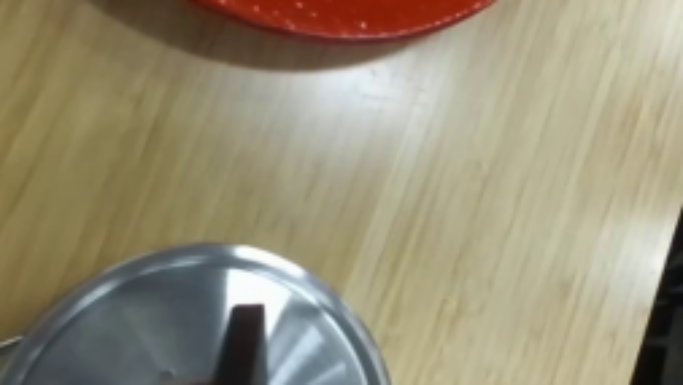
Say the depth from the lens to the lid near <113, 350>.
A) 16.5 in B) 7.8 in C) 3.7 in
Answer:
B
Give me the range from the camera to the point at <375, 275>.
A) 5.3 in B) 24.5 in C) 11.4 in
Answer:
C
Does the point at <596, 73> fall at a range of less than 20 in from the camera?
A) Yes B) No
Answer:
A
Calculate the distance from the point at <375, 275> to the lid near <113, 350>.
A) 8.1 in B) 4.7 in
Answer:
B
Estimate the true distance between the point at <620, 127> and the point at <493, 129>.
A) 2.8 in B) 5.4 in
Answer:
A
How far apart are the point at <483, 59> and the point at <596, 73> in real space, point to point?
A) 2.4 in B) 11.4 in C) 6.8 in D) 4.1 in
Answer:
A
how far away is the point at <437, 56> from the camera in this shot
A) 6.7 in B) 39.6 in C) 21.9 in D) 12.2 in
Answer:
D
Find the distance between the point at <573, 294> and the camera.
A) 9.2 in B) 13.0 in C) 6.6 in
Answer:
B
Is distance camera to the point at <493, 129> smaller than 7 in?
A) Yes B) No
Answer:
B
